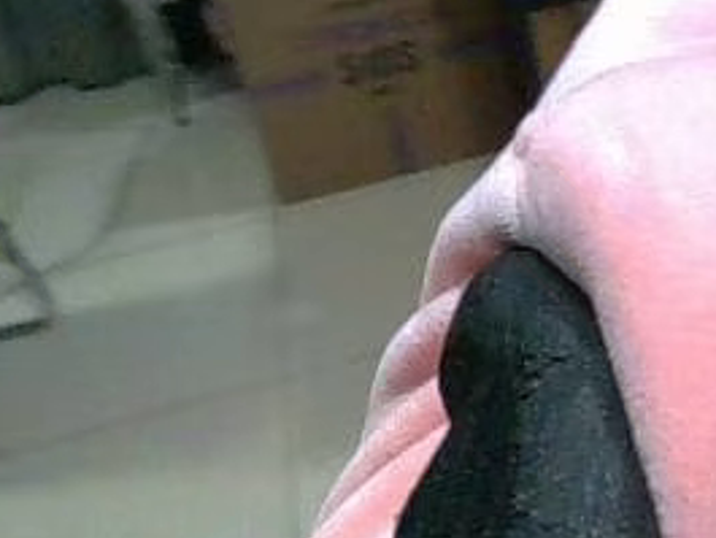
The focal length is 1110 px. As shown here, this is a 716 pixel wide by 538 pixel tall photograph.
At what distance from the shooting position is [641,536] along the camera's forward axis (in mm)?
59

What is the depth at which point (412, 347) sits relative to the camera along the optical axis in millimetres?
134

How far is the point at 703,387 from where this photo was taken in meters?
0.062

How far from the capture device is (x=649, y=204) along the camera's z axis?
70 millimetres

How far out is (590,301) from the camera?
7.0cm

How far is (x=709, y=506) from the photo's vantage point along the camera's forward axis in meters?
0.061

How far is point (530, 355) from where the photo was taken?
67mm
